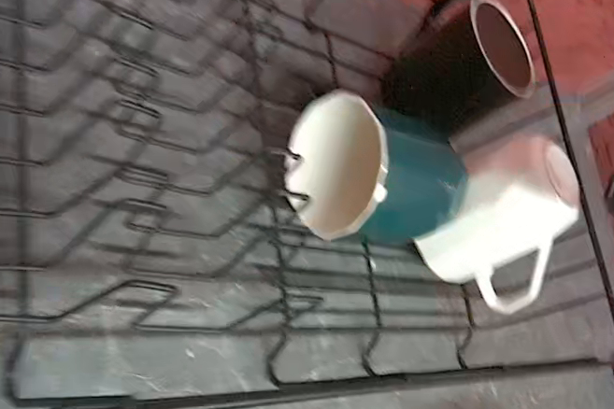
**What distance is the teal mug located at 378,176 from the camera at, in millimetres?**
368

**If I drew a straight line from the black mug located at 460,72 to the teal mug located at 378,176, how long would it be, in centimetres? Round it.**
15

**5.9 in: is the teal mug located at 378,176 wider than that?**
No

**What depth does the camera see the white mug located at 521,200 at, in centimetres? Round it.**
43

